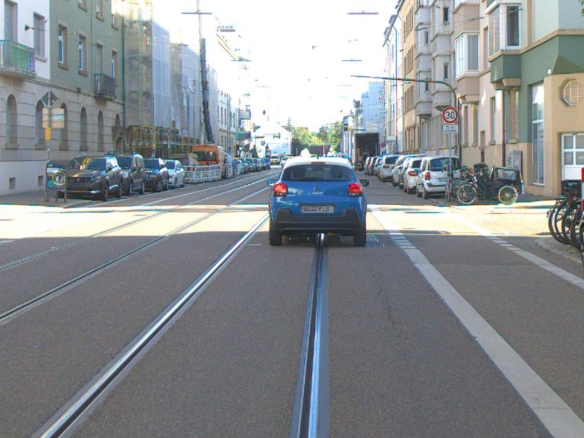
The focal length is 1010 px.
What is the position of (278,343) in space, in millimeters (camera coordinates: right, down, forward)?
(-102, 982, 8441)

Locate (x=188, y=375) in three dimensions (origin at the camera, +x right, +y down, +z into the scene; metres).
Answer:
(-0.73, 1.06, 7.33)

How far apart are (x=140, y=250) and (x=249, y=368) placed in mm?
10164

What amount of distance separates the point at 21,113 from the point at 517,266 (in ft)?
100

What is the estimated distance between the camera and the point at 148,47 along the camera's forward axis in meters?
61.2

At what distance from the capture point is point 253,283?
488 inches

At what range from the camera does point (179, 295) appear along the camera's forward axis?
11.6 meters

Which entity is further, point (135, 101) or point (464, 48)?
point (135, 101)

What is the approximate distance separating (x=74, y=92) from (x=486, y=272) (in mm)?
38783

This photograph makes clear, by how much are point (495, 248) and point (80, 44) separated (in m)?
37.6

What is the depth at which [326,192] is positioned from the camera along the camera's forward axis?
16659 mm

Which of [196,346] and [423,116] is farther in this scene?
[423,116]

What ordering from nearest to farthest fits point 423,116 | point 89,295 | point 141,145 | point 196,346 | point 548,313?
point 196,346
point 548,313
point 89,295
point 141,145
point 423,116

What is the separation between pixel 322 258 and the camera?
51.8ft

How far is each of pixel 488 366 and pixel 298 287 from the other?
187 inches

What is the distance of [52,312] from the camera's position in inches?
411

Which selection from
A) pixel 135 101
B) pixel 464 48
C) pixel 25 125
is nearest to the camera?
pixel 25 125

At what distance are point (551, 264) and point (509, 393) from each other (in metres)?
8.61

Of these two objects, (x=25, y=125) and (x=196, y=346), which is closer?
(x=196, y=346)

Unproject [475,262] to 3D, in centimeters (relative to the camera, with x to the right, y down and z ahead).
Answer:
(273, 62, 1499)

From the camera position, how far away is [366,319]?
9679mm

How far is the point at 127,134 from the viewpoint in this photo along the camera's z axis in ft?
201

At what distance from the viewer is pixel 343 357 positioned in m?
7.91
